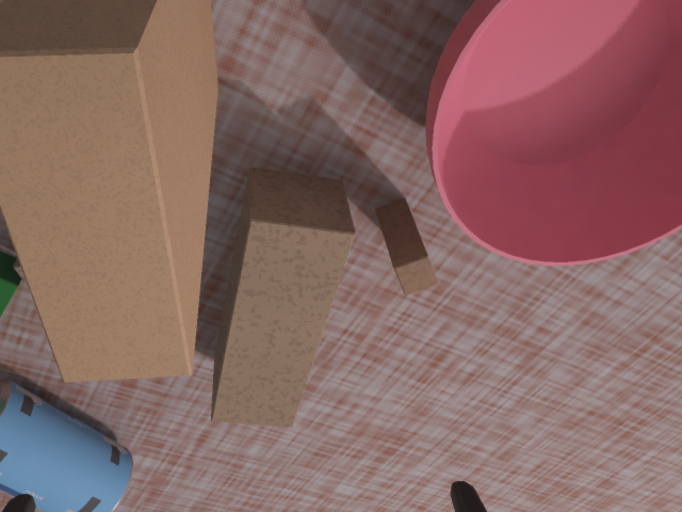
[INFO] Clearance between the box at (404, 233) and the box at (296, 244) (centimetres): 2.5 centimetres
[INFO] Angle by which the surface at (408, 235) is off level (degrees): 90°
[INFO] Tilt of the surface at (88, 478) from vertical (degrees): 36°
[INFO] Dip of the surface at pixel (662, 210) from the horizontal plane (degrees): 83°
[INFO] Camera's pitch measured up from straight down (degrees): 38°
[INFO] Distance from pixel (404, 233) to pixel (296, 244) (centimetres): 6.8 centimetres
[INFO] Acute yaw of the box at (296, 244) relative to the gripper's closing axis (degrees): 77°
